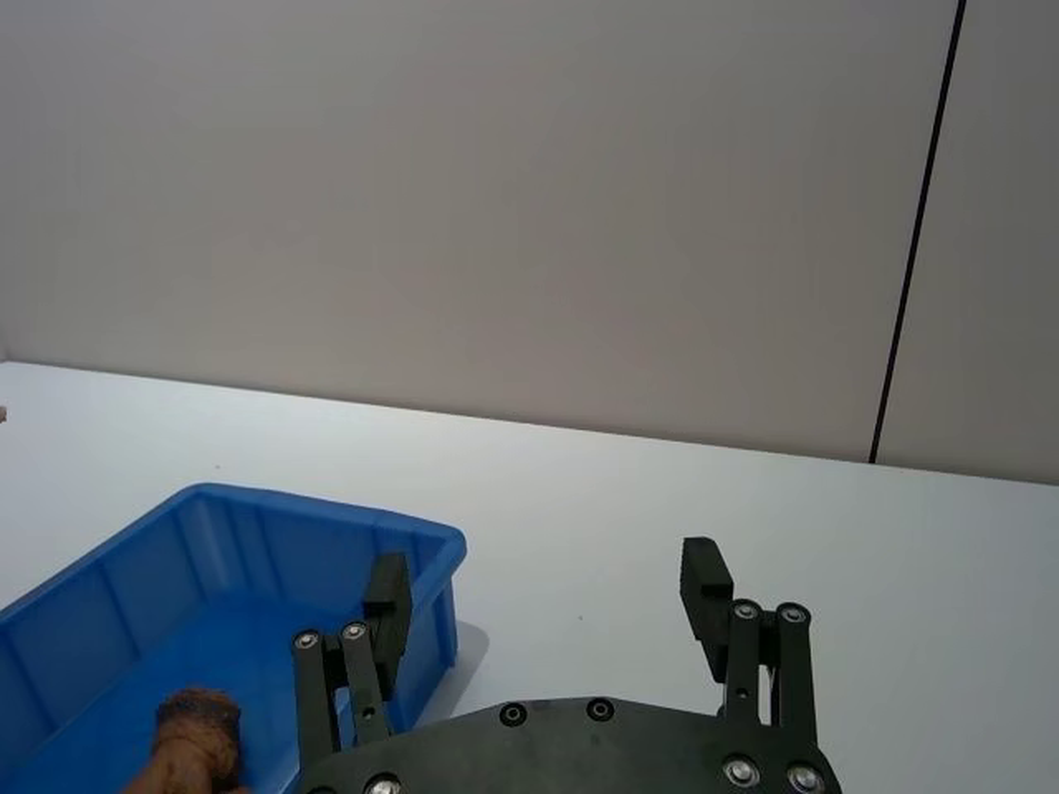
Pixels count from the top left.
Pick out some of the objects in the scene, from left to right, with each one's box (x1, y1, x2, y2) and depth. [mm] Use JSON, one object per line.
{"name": "blue plastic bin", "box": [0, 485, 465, 794], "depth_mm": 385}
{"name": "brown object", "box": [122, 688, 250, 794], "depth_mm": 259}

